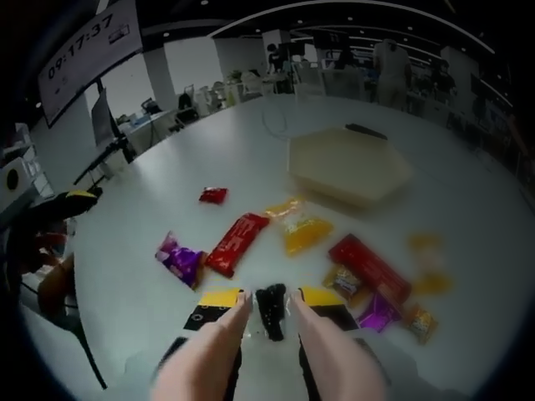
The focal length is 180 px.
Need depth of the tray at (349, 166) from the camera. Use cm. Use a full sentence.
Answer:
In camera coordinates, the tray at (349, 166) has a depth of 27.2 cm.
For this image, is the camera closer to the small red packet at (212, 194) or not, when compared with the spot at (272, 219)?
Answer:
No.
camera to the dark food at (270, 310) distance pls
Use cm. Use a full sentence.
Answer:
The image puts the dark food at (270, 310) at a depth of 12.7 cm.
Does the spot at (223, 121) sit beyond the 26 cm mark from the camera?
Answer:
Yes.
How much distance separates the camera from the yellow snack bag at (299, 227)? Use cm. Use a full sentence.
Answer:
The yellow snack bag at (299, 227) is at a depth of 18.0 cm.
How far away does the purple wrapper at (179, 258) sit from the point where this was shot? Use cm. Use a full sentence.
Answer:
From where the picture was taken, the purple wrapper at (179, 258) is about 16.7 cm away.
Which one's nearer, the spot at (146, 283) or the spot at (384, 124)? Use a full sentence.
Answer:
Of the spot at (146, 283) and the spot at (384, 124), the lower depth value goes to the spot at (146, 283).
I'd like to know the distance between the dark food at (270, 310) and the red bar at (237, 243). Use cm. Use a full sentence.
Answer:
As the crow flies, the dark food at (270, 310) to the red bar at (237, 243) is 8.0 cm.
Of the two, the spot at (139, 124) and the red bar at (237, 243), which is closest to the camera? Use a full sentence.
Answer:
For the spot at (139, 124) versus the red bar at (237, 243), closer to the camera is the red bar at (237, 243).
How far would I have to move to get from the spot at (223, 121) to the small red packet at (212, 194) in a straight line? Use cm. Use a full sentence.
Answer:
The real-world distance between the spot at (223, 121) and the small red packet at (212, 194) is approximately 46.2 cm.
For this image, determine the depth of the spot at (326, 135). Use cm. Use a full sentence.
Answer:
The camera sees the spot at (326, 135) at a depth of 32.3 cm.
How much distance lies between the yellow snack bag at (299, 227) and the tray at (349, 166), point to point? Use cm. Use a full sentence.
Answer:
The real-world distance between the yellow snack bag at (299, 227) and the tray at (349, 166) is approximately 16.5 cm.
